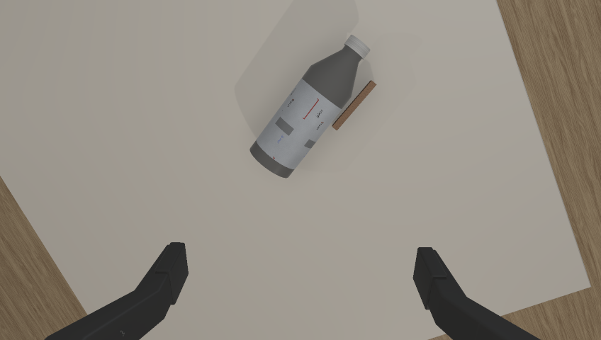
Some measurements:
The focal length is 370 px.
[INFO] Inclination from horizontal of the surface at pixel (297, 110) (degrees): 20 degrees
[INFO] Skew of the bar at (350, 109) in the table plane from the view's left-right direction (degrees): 50 degrees
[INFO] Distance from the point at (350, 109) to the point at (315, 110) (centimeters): 6 centimeters
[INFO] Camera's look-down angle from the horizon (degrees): 76 degrees
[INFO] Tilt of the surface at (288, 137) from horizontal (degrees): 1 degree
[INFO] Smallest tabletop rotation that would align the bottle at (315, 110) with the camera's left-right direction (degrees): 53 degrees
